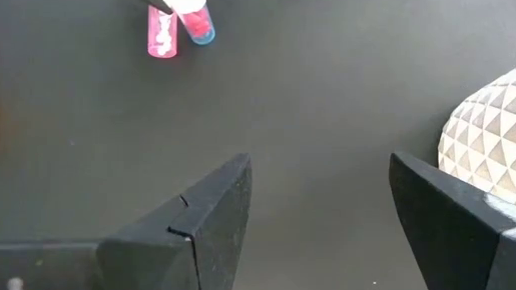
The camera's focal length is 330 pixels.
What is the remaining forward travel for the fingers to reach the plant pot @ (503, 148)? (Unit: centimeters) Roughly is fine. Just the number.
7
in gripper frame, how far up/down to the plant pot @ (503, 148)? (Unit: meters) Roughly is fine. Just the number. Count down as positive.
+0.03
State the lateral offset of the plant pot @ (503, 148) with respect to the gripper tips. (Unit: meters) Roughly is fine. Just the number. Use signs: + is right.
+0.11
